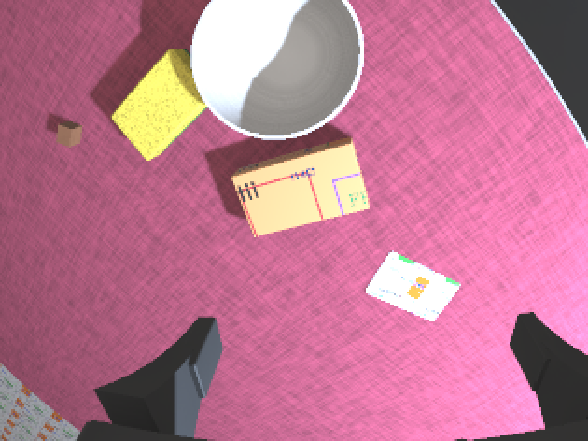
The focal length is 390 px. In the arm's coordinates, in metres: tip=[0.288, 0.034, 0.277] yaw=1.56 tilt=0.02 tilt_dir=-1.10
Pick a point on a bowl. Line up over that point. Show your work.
Bowl: pixel (277, 53)
Going straight down, the gripper lands at: (360, 166)
Gap right in the image ≈ -0.069 m
Gap up in the image ≈ 0.100 m
Image right, in the arm's axes = (cos(yaw), sin(yaw)) = (cos(1.56), sin(1.56)) = (0.011, 1.000)
Image up, in the arm's axes = (-sin(yaw), cos(yaw)) = (-1.000, 0.011)
Move = gap right × image right + gap up × image up = -0.069 × (0.011, 1.000) + 0.100 × (-1.000, 0.011) = (-0.101, -0.068) m
Goal = tip + move = (0.288, 0.034) + (-0.101, -0.068) = (0.187, -0.034) m
Length of the move = √((-0.101)² + (-0.068)²) = 0.122 m
Lined up already (within 0.02 m)? 0.122 ≥ 0.02, so no
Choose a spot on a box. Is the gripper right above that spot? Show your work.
Box: pixel (301, 187)
Going straight down, the gripper lands at: (360, 166)
Gap right in the image ≈ -0.049 m
Gap up in the image ≈ -0.011 m
Image right, in the arm's axes = (cos(yaw), sin(yaw)) = (cos(1.56), sin(1.56)) = (0.011, 1.000)
Image up, in the arm's axes = (-sin(yaw), cos(yaw)) = (-1.000, 0.011)
Move = gap right × image right + gap up × image up = -0.049 × (0.011, 1.000) + (-0.011) × (-1.000, 0.011) = (0.010, -0.049) m
Goal = tip + move = (0.288, 0.034) + (0.010, -0.049) = (0.298, -0.015) m
Length of the move = √(0.010² + (-0.049)²) = 0.050 m
Lined up (within 0.02 m)? 0.050 ≥ 0.02, so no
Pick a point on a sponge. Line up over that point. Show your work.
Sponge: pixel (161, 105)
Going straight down, the gripper lands at: (360, 166)
Gap right in the image ≈ -0.166 m
Gap up in the image ≈ 0.065 m
Image right, in the arm's axes = (cos(yaw), sin(yaw)) = (cos(1.56), sin(1.56)) = (0.011, 1.000)
Image up, in the arm's axes = (-sin(yaw), cos(yaw)) = (-1.000, 0.011)
Move = gap right × image right + gap up × image up = -0.166 × (0.011, 1.000) + 0.065 × (-1.000, 0.011) = (-0.067, -0.165) m
Goal = tip + move = (0.288, 0.034) + (-0.067, -0.165) = (0.221, -0.131) m
Length of the move = √((-0.067)² + (-0.165)²) = 0.178 m
Lined up already (within 0.02 m)? 0.178 ≥ 0.02, so no
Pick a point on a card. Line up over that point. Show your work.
Card: pixel (411, 286)
Going straight down, the gripper lands at: (360, 166)
Gap right in the image ≈ 0.054 m
Gap up in the image ≈ -0.124 m
Image right, in the arm's axes = (cos(yaw), sin(yaw)) = (cos(1.56), sin(1.56)) = (0.011, 1.000)
Image up, in the arm's axes = (-sin(yaw), cos(yaw)) = (-1.000, 0.011)
Move = gap right × image right + gap up × image up = 0.054 × (0.011, 1.000) + (-0.124) × (-1.000, 0.011) = (0.125, 0.053) m
Goal = tip + move = (0.288, 0.034) + (0.125, 0.053) = (0.413, 0.087) m
Length of the move = √(0.125² + 0.053²) = 0.136 m
Lined up already (within 0.02 m)? 0.136 ≥ 0.02, so no
